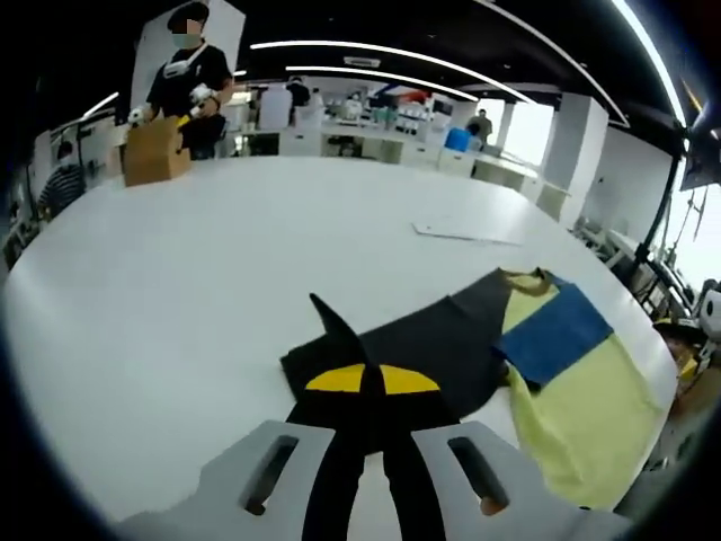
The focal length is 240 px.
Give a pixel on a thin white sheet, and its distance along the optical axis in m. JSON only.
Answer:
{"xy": [468, 232], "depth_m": 0.485}

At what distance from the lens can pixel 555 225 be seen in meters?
0.724

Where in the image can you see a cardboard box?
[153,147]

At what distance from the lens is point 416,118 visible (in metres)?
4.717

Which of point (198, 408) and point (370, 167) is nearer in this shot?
point (198, 408)

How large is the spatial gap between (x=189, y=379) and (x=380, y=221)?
0.409 metres

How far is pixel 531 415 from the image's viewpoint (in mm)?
161

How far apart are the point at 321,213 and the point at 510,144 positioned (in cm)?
615.6

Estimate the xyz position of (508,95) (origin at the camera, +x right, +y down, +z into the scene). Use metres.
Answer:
(3.544, -4.369, 4.232)

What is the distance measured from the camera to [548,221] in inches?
29.40

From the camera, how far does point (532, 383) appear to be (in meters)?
0.195

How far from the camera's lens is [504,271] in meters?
0.375

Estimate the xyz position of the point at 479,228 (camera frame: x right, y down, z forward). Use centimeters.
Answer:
(25.6, -8.7, 52.2)

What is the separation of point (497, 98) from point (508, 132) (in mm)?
1157

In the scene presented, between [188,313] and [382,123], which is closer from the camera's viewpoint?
[188,313]

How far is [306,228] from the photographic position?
0.406 m

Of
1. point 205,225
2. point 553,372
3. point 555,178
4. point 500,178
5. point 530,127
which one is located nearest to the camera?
point 553,372

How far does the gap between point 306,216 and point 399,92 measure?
666.8 centimetres

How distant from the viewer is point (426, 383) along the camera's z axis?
0.090 metres
